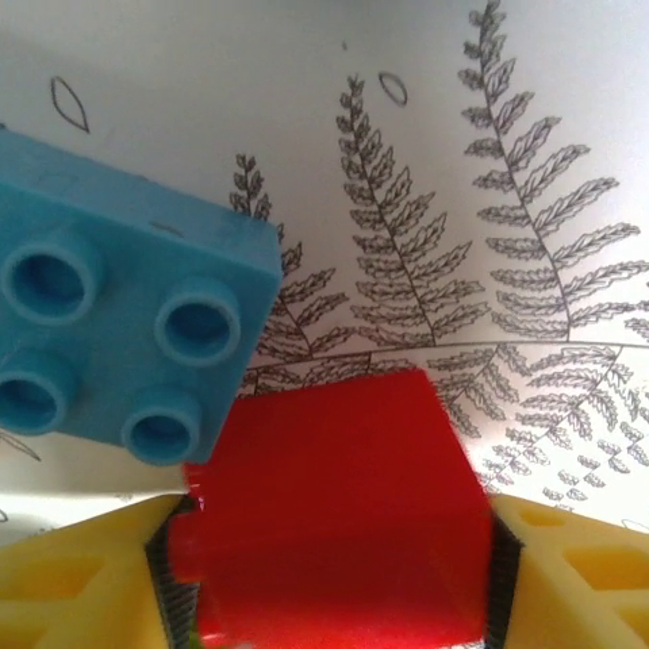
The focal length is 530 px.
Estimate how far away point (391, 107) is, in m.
0.073
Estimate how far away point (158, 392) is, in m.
0.066
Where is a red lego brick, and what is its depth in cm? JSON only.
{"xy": [338, 530], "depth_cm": 6.9}
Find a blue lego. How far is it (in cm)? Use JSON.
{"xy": [70, 296], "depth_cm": 5.9}
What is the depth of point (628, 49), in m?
0.072
